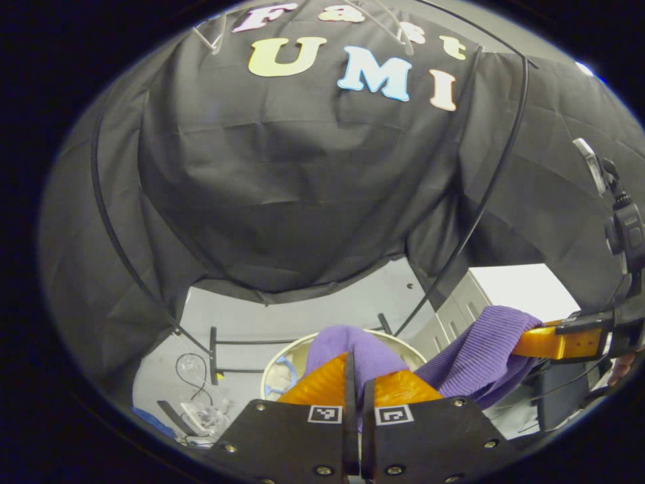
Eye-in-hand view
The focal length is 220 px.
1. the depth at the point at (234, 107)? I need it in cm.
Approximately 58.7 centimetres.
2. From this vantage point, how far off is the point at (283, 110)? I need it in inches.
It's roughly 25.0 inches from the lens.
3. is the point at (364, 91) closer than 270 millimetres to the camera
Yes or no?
no
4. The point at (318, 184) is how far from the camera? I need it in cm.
Approximately 80.5 centimetres.
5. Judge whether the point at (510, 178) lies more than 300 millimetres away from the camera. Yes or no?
yes
